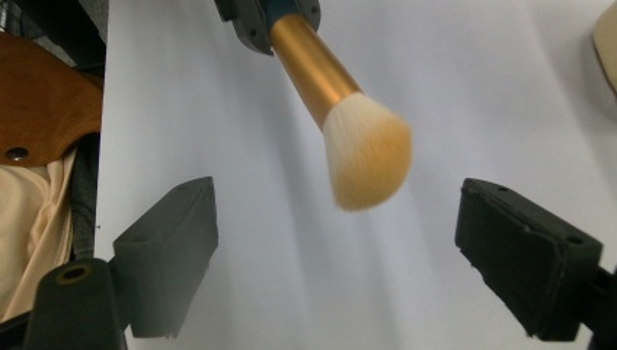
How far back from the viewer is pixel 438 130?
0.635 feet

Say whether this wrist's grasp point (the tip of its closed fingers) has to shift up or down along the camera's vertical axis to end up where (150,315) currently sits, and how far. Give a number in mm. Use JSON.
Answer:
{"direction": "down", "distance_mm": 24}

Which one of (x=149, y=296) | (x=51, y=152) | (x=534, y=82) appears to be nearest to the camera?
(x=149, y=296)

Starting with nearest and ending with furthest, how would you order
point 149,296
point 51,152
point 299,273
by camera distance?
point 149,296, point 299,273, point 51,152

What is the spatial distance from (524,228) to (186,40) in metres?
0.227

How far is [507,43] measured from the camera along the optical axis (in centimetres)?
20.7

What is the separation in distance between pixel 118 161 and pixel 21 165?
130mm

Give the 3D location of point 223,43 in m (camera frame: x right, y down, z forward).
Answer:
(-0.059, -0.091, 0.218)

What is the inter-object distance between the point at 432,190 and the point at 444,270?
45 mm

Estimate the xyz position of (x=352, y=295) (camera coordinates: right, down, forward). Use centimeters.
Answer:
(2.4, 6.6, 17.2)

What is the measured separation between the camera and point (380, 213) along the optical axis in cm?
18.2

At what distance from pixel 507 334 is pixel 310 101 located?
15.7 centimetres

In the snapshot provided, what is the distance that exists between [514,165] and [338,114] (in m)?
0.140

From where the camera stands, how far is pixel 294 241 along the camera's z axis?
0.181 metres

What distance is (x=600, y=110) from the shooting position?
19.1 cm

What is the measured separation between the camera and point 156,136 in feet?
0.664

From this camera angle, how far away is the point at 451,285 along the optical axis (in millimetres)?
170

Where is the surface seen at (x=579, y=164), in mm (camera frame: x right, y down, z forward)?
(159, -6, 183)

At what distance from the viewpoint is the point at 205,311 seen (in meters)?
0.173

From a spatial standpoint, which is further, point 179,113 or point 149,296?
point 179,113

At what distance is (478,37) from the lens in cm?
20.9

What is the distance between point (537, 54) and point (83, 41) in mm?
480

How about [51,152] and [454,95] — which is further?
[51,152]

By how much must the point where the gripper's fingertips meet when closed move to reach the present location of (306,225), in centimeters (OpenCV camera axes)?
(-1.0, 2.3, 7.1)

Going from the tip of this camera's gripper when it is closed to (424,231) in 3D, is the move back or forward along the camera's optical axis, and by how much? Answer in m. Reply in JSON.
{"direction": "forward", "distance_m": 0.066}

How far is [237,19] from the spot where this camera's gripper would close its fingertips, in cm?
8.1
